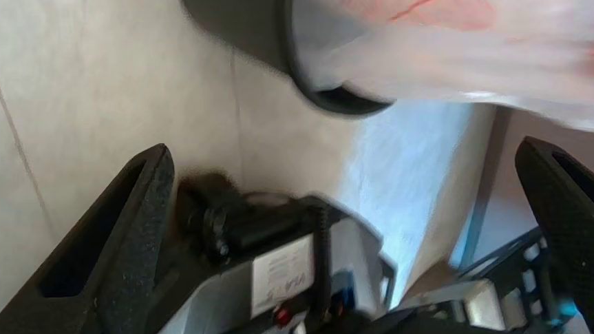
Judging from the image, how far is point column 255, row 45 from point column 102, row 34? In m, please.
approx 0.208 m
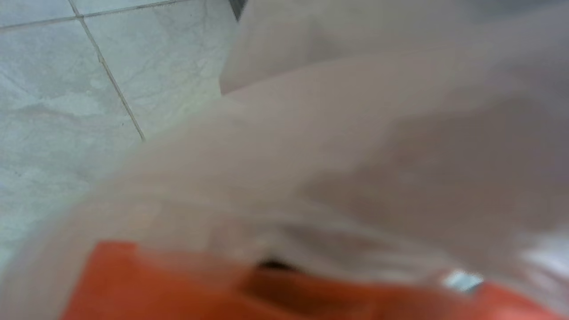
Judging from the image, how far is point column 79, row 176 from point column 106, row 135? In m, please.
approx 0.076 m
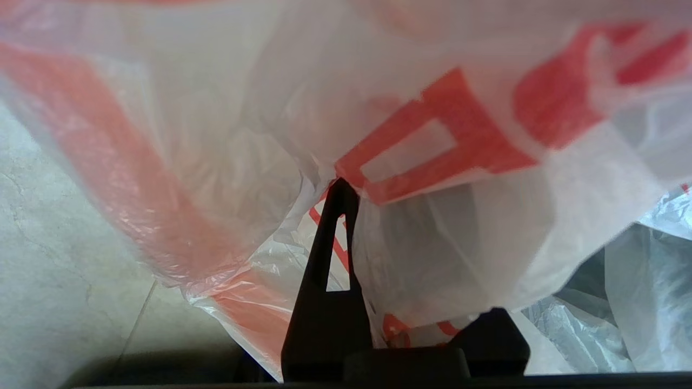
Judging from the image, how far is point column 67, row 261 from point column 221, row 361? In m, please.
approx 0.286 m
